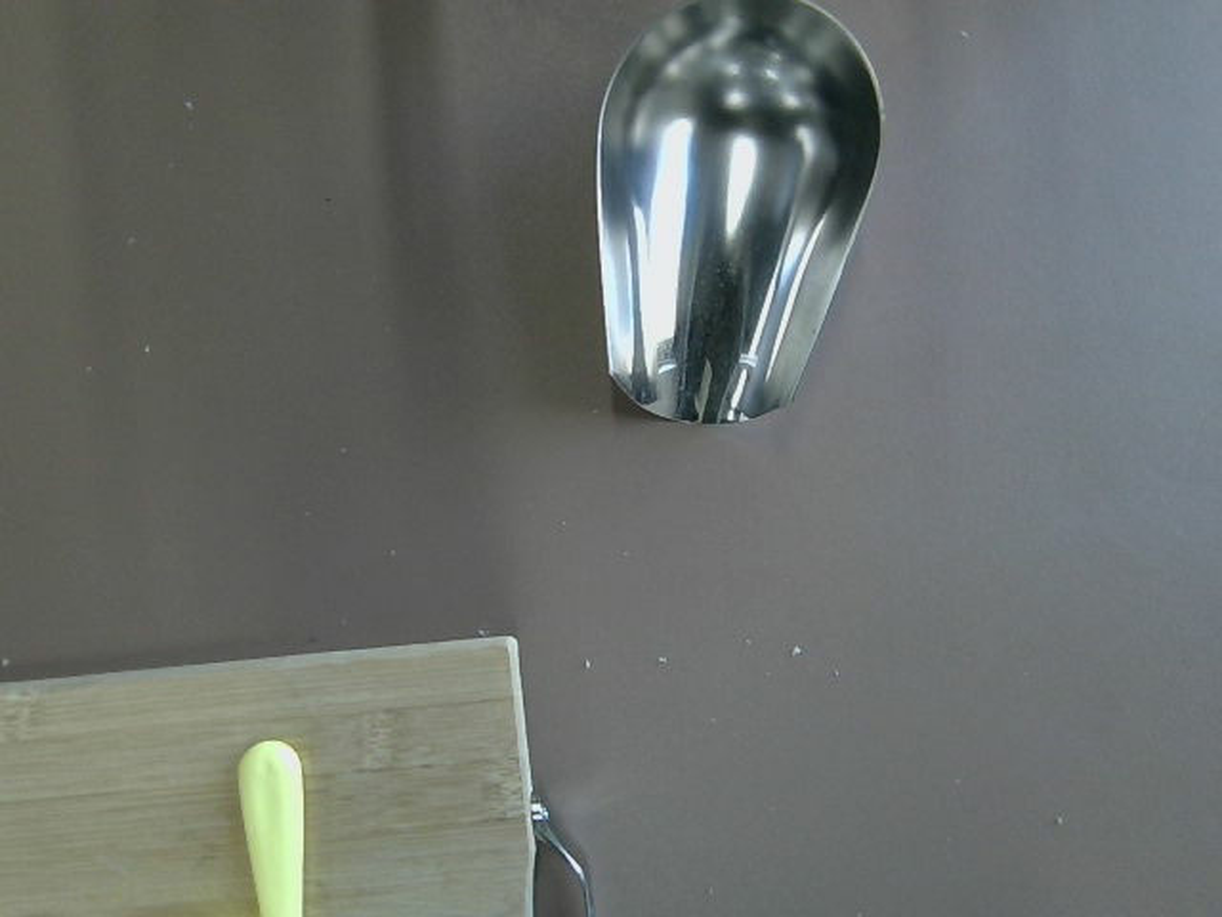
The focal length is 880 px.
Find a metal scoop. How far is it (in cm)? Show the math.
Position in the image: (739, 128)
Edges: (600, 212), (862, 212)
Apparent size = 862 − 600 = 262 px
True size ≈ 9.2 cm
Distance from the camera = focal length × true size ÷ apparent size = 880 × 9.2 ÷ 262 = 30.9 cm
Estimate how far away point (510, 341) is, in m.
0.343
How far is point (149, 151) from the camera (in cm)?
34.3
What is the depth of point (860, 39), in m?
0.341
